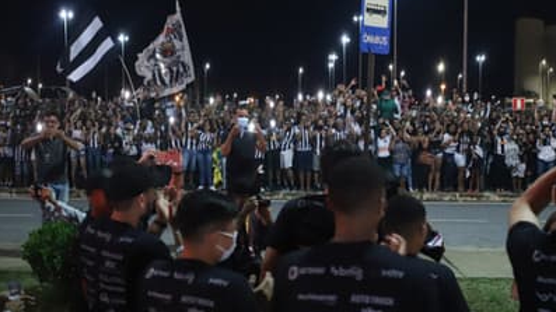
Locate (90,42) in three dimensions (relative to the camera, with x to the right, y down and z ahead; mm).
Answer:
(-3638, -2196, 15678)

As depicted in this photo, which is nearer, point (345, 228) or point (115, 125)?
point (345, 228)

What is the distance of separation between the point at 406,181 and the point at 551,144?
4241 millimetres

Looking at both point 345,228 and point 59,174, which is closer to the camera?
point 345,228

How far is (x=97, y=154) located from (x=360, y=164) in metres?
19.6

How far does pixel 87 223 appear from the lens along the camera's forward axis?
16.8 ft

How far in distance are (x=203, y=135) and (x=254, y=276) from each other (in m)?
16.1

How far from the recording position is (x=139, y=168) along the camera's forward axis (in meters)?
4.43

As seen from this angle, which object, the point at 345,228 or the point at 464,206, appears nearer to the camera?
the point at 345,228

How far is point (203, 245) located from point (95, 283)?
1.22 meters

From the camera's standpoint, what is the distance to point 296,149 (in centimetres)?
2222

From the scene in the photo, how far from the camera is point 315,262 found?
9.72 feet

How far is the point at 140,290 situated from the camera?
3.59 metres

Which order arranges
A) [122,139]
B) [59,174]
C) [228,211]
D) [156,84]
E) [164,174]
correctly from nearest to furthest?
[228,211], [164,174], [59,174], [156,84], [122,139]

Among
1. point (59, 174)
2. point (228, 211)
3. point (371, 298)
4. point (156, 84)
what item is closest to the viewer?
point (371, 298)

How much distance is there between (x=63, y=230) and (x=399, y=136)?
14.0 metres

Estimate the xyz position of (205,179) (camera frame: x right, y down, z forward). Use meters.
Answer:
(-1.95, 0.64, 21.51)

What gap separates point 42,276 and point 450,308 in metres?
5.79

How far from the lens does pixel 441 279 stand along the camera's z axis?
3.17m

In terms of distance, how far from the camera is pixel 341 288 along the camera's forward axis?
113 inches

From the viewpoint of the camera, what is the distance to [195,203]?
3.48 meters

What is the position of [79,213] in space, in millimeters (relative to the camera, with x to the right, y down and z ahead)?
(-2253, 650, 9072)

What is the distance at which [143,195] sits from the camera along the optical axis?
4379 millimetres
